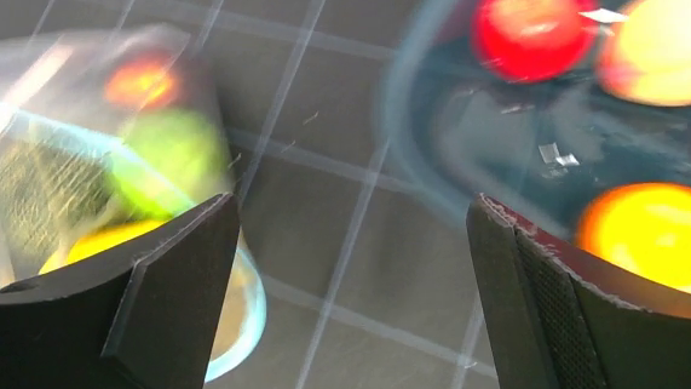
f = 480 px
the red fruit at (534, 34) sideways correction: 12.1cm to the right
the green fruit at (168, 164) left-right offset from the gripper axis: 12.6cm to the left
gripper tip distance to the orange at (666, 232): 22.3cm
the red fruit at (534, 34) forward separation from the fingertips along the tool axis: 18.7cm
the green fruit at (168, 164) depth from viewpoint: 31.7cm
